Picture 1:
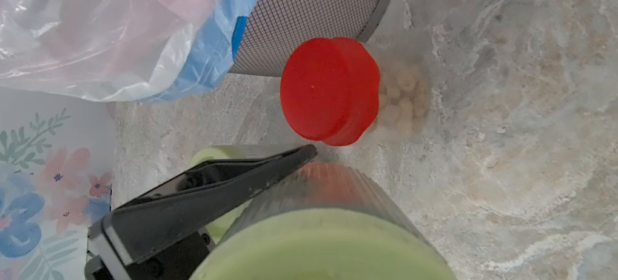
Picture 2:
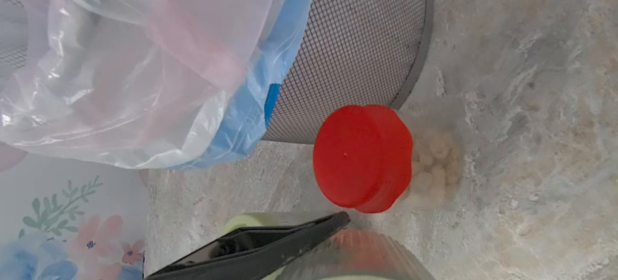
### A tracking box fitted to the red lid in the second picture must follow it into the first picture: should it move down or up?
up

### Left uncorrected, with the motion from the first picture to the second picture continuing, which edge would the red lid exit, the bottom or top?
bottom

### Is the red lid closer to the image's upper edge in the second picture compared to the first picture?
no

